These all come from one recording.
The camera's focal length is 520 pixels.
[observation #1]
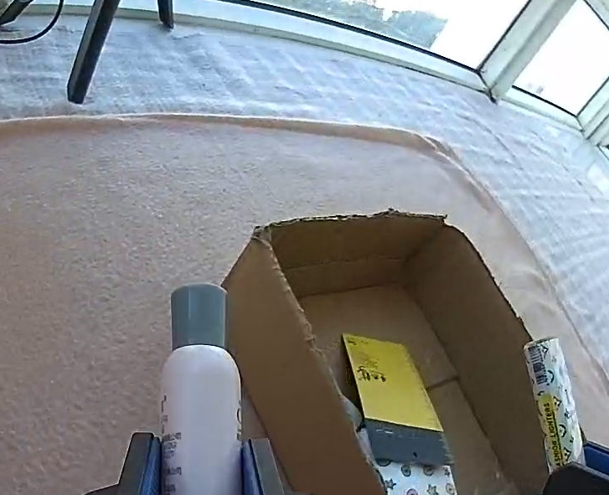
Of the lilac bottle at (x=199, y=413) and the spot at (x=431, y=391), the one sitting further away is the spot at (x=431, y=391).
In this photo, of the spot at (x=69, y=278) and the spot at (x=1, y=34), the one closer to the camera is the spot at (x=69, y=278).
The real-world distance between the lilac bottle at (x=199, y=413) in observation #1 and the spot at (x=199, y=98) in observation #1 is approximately 36 centimetres.
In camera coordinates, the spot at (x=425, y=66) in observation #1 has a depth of 81 centimetres.
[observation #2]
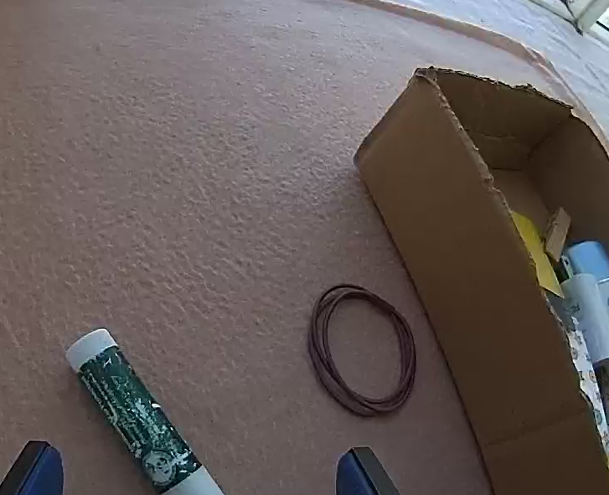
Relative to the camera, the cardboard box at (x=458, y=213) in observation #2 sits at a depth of 20 centimetres.
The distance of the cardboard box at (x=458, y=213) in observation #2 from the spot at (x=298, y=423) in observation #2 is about 10 centimetres.
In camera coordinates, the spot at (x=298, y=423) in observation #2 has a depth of 17 centimetres.
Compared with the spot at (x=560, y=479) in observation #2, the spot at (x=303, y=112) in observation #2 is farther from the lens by 10 centimetres.
